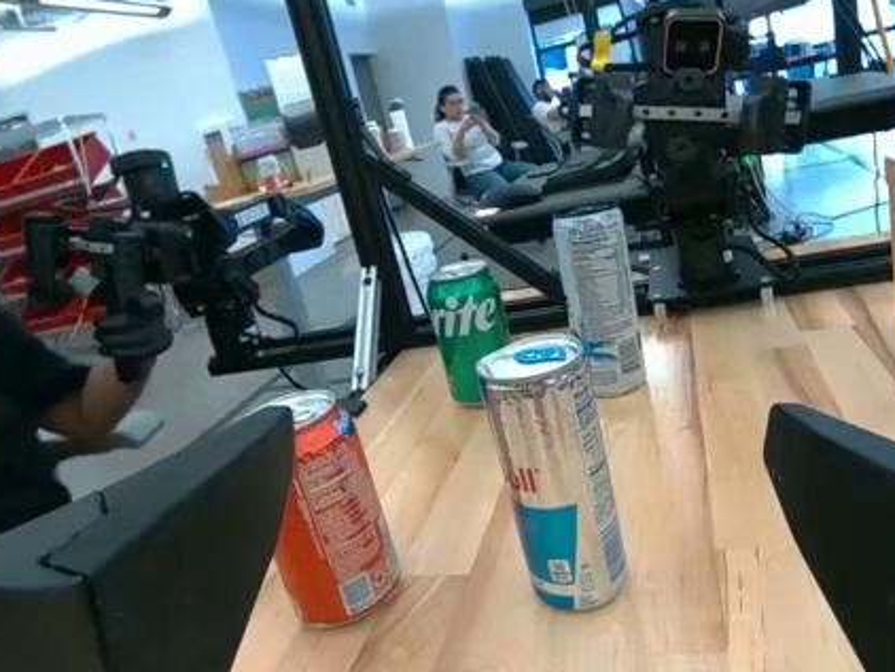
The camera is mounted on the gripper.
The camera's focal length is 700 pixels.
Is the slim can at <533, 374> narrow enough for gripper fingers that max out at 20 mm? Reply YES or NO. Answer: NO
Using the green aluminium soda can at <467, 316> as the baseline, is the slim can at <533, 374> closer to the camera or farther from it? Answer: closer
